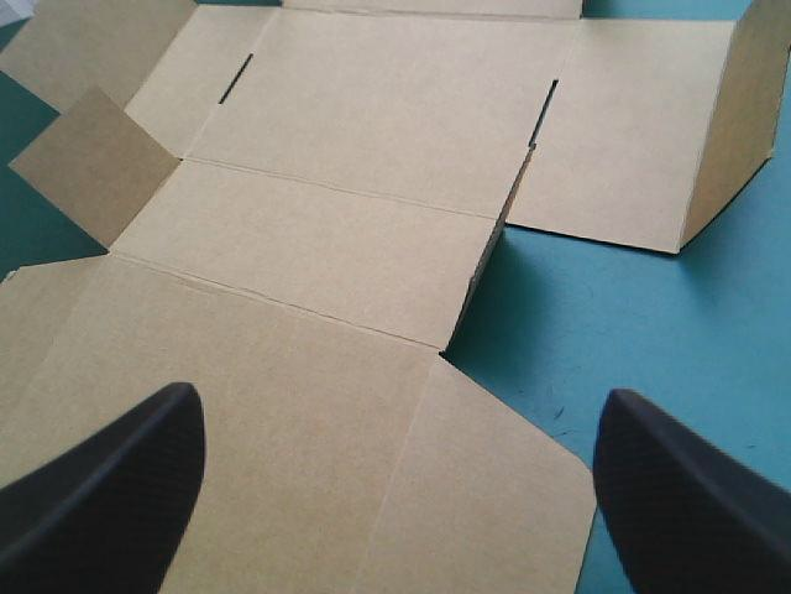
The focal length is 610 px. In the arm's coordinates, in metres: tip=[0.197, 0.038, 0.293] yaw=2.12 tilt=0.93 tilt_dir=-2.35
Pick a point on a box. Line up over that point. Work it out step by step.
Box: at (372, 124)
Going straight down, the gripper lands at: (527, 547)
Offset right in the image: about -0.088 m
Offset up in the image: about 0.294 m
Image right, in the arm's axes = (cos(yaw), sin(yaw)) = (cos(2.12), sin(2.12)) = (-0.522, 0.853)
Image up, in the arm's axes = (-sin(yaw), cos(yaw)) = (-0.853, -0.522)
Move = offset right * image right + offset up * image up = -0.088 * (-0.522, 0.853) + 0.294 * (-0.853, -0.522) = (-0.205, -0.229) m
Target = tip + move = (0.197, 0.038) + (-0.205, -0.229) = (-0.008, -0.191) m
Length of the move = sqrt((-0.205)^2 + (-0.229)^2) = 0.307 m
Already lined up (within 0.02 m)? 0.307 >= 0.02, so no
